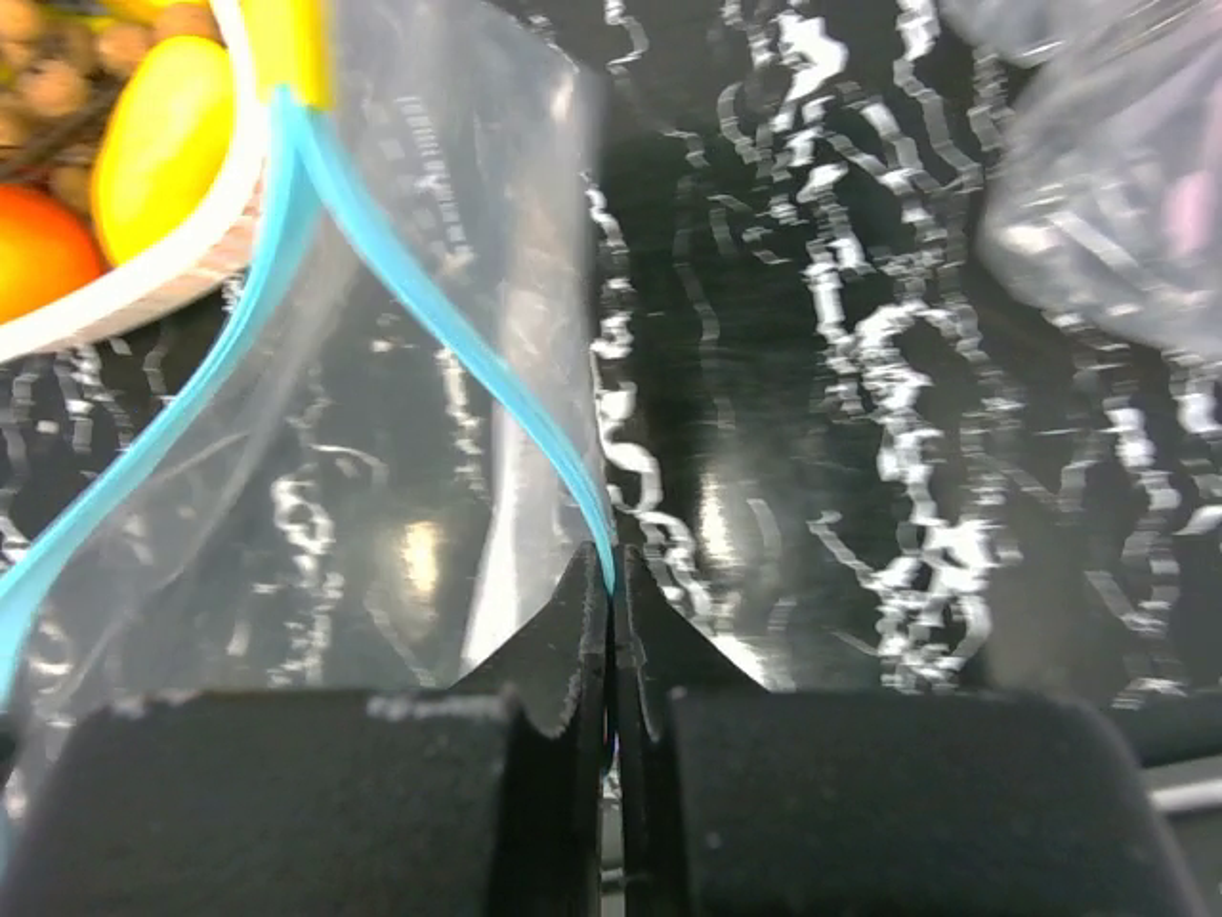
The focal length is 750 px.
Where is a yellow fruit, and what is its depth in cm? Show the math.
Location: (172, 123)
Edge pixels: (112, 260), (209, 42)
Size in pixels = sqrt((209 - 112)**2 + (260 - 42)**2) = 239 px
Actual size ~ 10.6 cm
Distance from the camera = focal length * actual size / size in pixels = 750 * 10.6 / 239 = 33.3 cm
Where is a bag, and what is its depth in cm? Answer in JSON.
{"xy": [340, 514], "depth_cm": 38.8}
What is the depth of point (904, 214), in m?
0.36
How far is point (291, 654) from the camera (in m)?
0.39
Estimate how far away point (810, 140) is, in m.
0.37
